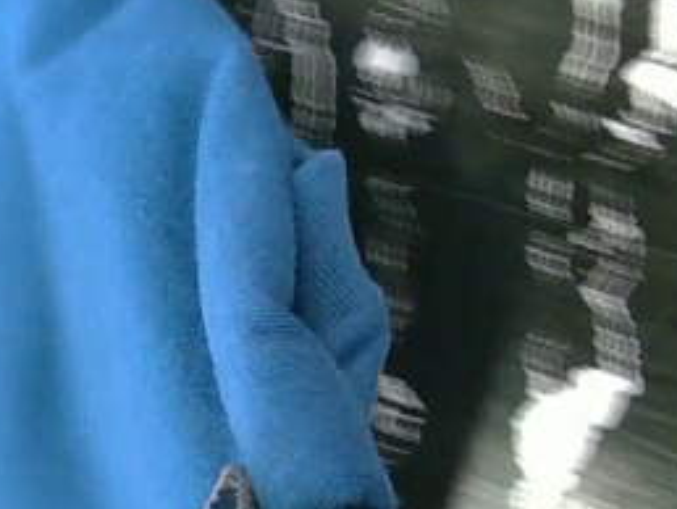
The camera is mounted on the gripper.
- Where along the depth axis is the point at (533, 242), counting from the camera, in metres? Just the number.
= 0.212
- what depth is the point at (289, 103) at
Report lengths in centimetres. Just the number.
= 22.7
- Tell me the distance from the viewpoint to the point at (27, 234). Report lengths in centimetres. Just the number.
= 23.7
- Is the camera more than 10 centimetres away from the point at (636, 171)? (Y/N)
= Y
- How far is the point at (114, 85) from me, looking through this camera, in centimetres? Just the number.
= 21.3
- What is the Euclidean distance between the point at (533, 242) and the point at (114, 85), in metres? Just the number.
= 0.091
